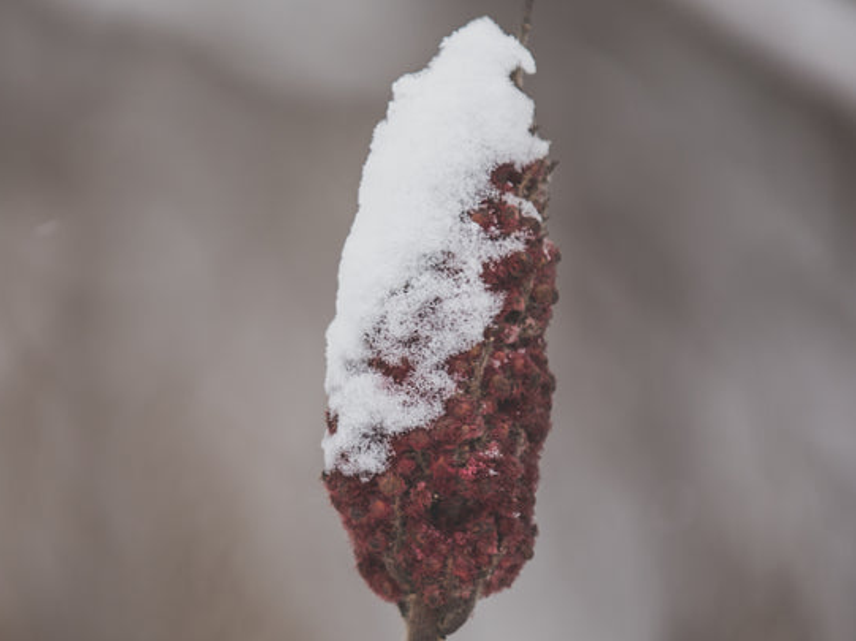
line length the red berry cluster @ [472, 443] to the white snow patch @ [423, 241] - 49 mm
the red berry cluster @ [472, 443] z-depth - 320 mm
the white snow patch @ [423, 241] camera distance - 317 mm
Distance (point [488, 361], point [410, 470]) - 31 mm
